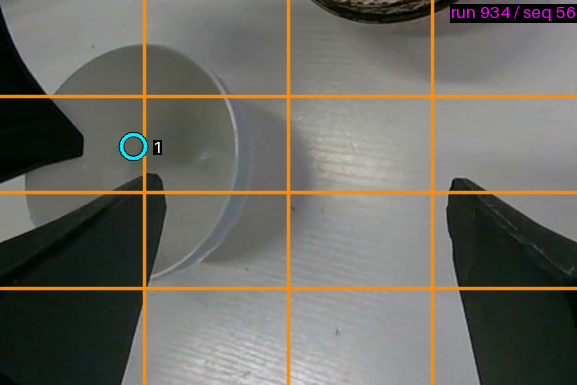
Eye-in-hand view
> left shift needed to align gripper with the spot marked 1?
Yes.
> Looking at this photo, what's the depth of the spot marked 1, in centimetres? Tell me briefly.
It's 33.6 cm away.
